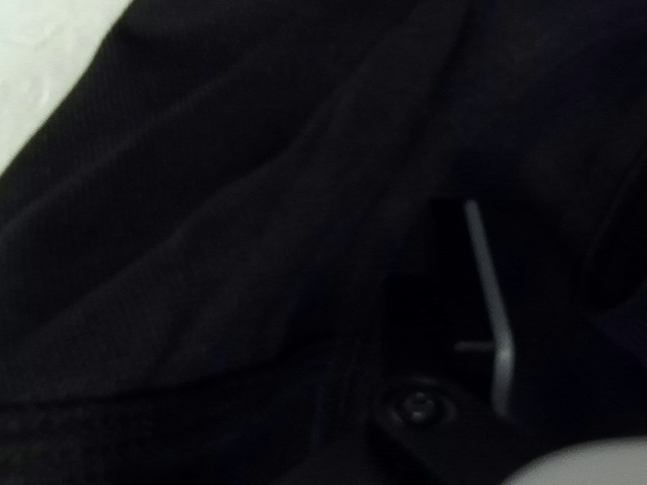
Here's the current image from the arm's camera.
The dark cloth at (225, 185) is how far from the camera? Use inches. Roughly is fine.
It's roughly 6 inches from the lens.
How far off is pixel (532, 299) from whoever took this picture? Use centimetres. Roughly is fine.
That's 18 centimetres.
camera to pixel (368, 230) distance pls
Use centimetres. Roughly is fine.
16 centimetres.
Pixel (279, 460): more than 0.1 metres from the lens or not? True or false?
True.
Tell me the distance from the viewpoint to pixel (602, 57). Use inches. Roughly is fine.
I'd say 7 inches.
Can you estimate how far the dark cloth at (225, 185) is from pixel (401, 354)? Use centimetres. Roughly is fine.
About 5 centimetres.
